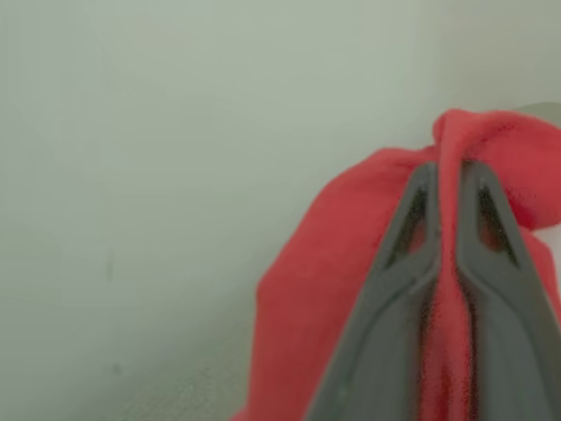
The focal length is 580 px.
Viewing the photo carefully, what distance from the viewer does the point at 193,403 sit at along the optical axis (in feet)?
1.237

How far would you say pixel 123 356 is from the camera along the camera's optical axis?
555 mm

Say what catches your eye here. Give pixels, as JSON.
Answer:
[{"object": "red cloth", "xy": [515, 185]}]

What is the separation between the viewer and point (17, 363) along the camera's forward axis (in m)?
0.499

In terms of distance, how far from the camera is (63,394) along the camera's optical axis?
53.0 centimetres

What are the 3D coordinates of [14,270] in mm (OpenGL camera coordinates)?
(-186, -42, -477)

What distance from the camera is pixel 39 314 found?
500mm

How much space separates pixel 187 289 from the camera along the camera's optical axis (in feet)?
1.891

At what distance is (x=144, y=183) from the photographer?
0.513 m

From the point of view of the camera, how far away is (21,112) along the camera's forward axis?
44.1 cm
